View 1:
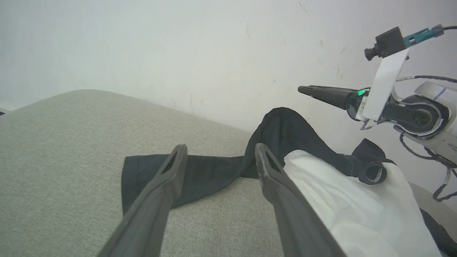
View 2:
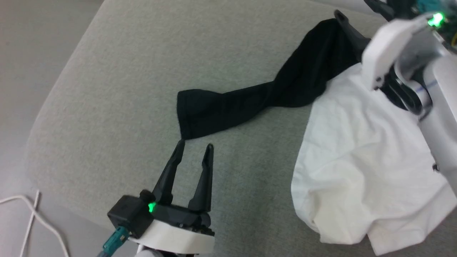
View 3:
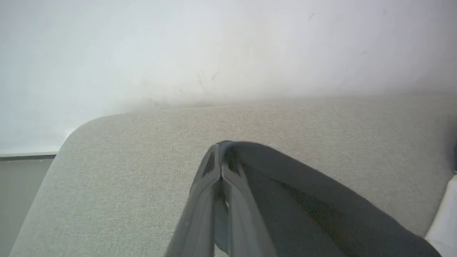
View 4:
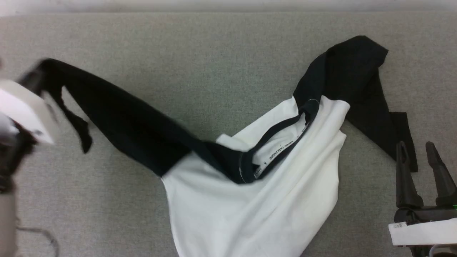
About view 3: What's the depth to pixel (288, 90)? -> From the lens, pixel (288, 90) is about 464 mm away.
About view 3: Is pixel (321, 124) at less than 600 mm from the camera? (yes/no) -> Yes
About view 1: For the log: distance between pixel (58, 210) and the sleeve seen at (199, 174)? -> The straight-line distance between pixel (58, 210) and the sleeve seen at (199, 174) is 158 mm.
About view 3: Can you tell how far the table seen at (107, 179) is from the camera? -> Looking through the camera, the table seen at (107, 179) is about 284 mm away.
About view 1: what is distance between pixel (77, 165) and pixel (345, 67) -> The straight-line distance between pixel (77, 165) and pixel (345, 67) is 631 mm.
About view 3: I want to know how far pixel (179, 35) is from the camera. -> The camera sees pixel (179, 35) at a depth of 355 mm.
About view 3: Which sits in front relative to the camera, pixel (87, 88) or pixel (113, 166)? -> The nearer to the camera, of pixel (87, 88) and pixel (113, 166), is pixel (113, 166).
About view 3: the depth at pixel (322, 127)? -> Pixel (322, 127) is at a depth of 336 mm.
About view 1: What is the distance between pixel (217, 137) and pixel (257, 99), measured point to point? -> Straight-line distance, pixel (217, 137) to pixel (257, 99): 247 mm.
